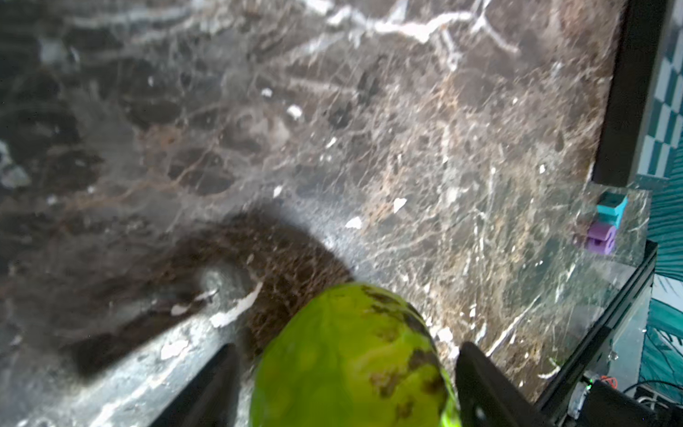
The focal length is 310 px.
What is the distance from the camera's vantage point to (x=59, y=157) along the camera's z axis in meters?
0.083

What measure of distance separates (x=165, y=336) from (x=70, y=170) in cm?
5.7

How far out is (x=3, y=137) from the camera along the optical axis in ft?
0.249

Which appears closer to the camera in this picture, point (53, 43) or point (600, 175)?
point (53, 43)

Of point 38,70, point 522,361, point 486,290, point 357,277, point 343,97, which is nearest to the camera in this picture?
point 38,70

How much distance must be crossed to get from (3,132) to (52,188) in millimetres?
16

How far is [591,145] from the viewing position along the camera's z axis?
0.910 feet

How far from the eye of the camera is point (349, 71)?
0.406ft

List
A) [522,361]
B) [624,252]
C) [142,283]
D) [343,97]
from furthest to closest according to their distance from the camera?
[624,252], [522,361], [343,97], [142,283]

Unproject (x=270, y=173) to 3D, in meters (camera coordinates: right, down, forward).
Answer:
(-0.026, -0.015, 0.116)

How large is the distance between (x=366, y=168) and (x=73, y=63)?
103 millimetres

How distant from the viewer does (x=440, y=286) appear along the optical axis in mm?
192

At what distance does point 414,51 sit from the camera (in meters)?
0.140

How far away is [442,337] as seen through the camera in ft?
0.673

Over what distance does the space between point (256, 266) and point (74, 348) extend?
0.182 ft

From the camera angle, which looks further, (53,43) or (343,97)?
(343,97)

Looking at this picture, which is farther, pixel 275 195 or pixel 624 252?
pixel 624 252

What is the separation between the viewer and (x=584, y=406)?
35.1 cm

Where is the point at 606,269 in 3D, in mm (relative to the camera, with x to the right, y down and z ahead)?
(320, 62, 377)

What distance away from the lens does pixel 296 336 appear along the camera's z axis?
10.4 centimetres

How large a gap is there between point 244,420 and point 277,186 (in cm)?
9.1

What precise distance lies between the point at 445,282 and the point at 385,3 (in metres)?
0.148

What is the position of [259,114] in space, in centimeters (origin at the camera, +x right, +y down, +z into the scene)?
(-2.9, -3.3, 10.8)
